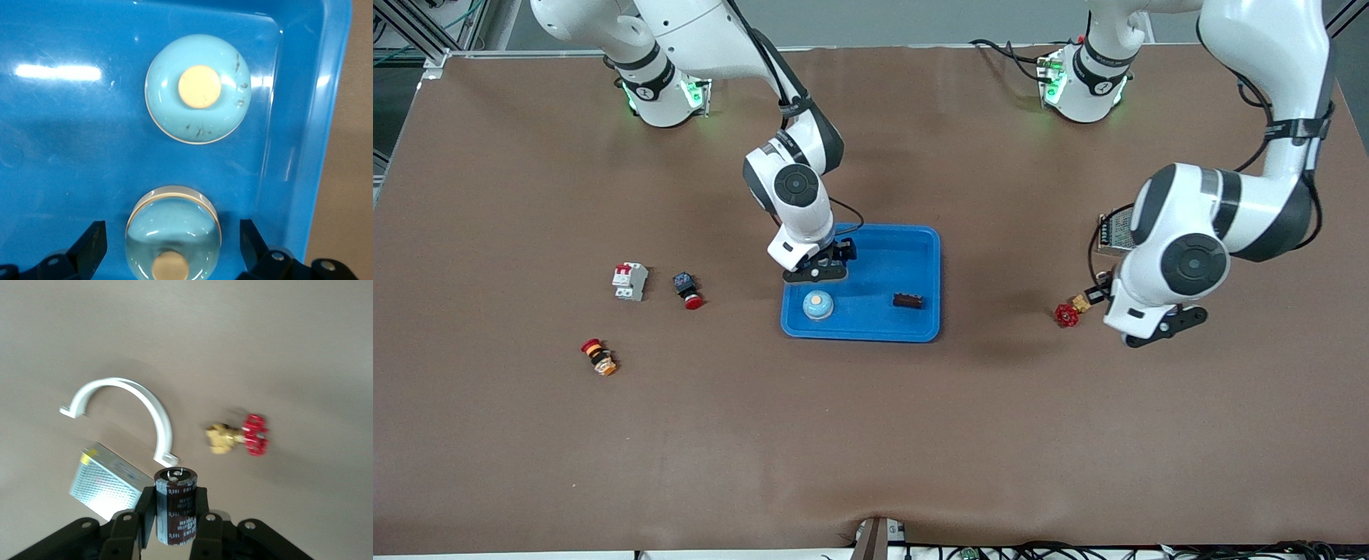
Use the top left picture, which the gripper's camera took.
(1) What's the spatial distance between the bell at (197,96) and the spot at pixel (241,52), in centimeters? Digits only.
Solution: 5.9
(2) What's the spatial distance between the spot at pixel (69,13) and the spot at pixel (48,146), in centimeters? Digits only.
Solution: 8.6
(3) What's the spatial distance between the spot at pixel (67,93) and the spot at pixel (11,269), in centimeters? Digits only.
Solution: 10.0
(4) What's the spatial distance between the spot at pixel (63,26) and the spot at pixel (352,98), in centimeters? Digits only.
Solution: 19.3
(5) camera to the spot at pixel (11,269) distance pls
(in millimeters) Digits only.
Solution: 97
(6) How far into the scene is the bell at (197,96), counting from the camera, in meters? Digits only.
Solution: 0.104
